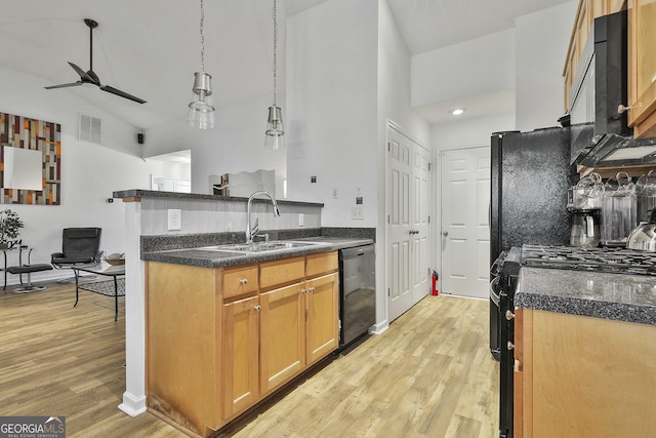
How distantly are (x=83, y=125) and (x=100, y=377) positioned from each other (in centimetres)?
544

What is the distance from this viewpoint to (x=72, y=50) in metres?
4.61

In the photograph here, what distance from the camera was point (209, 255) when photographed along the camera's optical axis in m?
1.70

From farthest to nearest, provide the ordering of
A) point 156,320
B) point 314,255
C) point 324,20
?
1. point 324,20
2. point 314,255
3. point 156,320

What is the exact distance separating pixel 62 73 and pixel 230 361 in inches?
234

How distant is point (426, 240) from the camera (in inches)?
176

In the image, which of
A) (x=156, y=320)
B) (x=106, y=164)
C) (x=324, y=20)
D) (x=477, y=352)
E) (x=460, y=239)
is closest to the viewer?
(x=156, y=320)

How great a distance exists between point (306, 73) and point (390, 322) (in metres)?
2.70

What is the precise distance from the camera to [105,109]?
629 cm

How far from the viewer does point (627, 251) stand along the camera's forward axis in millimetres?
1629

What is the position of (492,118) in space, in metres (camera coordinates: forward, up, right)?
(4.22, 1.27, 2.08)

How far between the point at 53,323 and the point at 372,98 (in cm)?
378

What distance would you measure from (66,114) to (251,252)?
5.99 metres

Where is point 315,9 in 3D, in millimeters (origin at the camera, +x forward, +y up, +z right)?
(3447, 2164, -133)

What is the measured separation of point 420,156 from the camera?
4.25 meters

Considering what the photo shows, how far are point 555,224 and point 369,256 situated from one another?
1393 millimetres

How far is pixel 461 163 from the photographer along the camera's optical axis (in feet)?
14.6

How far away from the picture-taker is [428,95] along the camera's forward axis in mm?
3867

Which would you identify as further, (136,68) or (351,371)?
(136,68)

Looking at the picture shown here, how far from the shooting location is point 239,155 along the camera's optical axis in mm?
5680

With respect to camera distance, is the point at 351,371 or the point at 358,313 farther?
the point at 358,313

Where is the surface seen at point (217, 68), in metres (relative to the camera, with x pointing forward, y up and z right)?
(4.73, 2.14, -1.56)
